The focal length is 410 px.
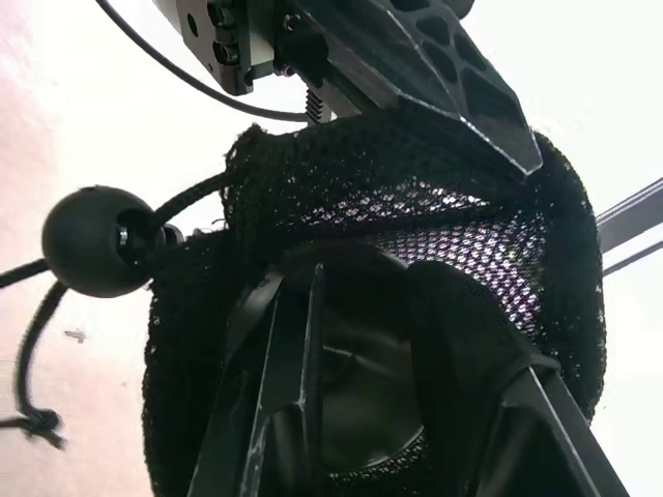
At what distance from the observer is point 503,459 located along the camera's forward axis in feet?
0.190

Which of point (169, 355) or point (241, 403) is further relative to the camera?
point (169, 355)

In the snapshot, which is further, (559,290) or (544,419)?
(559,290)

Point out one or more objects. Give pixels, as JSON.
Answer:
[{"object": "round black toggle", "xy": [91, 240]}]

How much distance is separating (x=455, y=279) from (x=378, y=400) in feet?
0.128

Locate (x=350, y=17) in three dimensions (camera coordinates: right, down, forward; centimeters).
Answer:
(0.5, -5.1, 8.9)

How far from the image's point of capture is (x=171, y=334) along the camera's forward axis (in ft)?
0.280

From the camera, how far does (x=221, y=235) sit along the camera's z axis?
0.095m

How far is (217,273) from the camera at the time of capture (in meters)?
0.089

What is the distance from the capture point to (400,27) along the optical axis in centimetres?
8.3

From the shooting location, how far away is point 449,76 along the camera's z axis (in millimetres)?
82

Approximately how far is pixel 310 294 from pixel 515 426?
0.040 metres

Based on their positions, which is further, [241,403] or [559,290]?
[559,290]

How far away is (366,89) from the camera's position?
0.091 metres

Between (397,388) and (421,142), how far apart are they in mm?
57

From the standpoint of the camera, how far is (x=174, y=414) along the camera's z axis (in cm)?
8.5

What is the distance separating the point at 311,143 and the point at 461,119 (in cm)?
3.1

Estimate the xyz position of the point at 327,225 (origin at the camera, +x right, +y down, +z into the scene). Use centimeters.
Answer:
(0.0, -0.5, 9.7)
